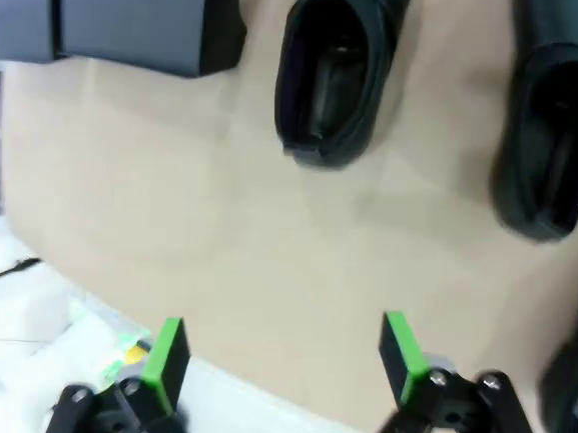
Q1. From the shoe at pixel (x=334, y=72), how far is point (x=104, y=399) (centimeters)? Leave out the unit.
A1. 28.2

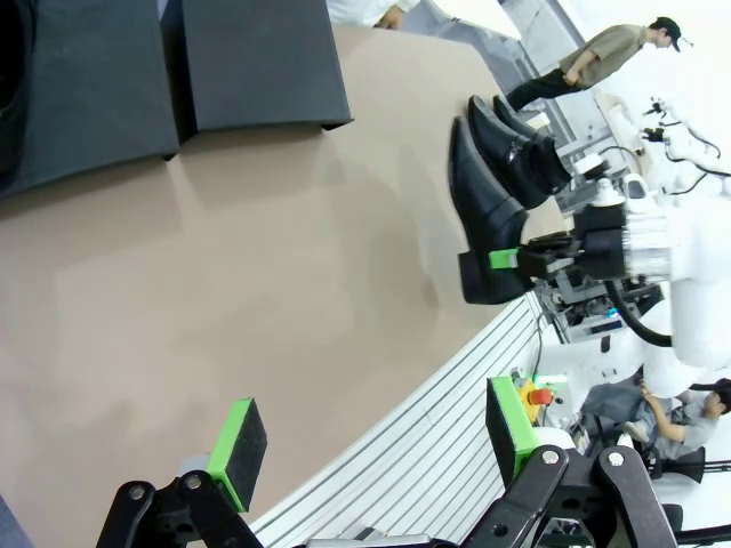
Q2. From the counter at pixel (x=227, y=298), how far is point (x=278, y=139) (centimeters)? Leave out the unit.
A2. 22.3

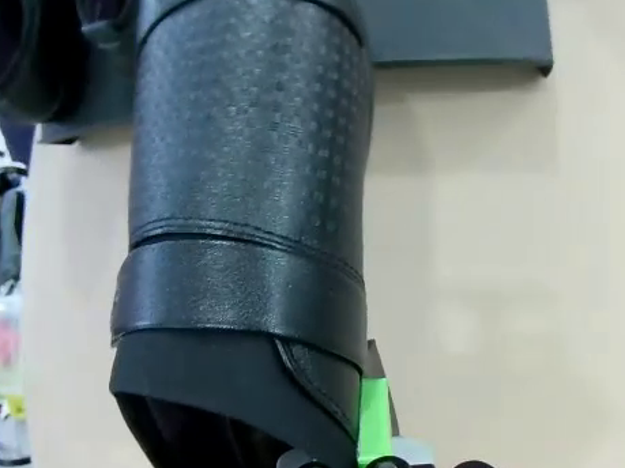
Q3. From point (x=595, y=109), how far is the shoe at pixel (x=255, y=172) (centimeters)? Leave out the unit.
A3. 34.2

